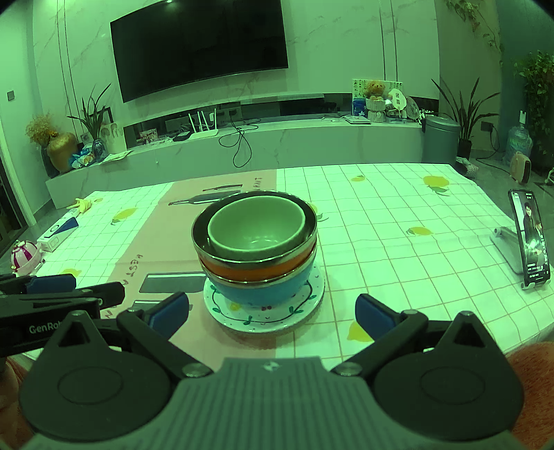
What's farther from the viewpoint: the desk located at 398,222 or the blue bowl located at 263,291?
the desk
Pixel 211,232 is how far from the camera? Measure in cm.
24.5 centimeters
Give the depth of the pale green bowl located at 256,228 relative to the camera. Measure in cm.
28.3 centimeters
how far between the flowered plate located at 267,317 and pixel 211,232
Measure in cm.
10.9 centimeters
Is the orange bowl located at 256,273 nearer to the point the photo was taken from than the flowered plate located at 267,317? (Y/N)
Y
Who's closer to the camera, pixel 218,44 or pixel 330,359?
pixel 330,359
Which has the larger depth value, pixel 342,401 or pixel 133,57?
pixel 133,57
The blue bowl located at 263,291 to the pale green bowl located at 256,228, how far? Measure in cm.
7.9 centimeters
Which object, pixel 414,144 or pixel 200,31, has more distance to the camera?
pixel 414,144
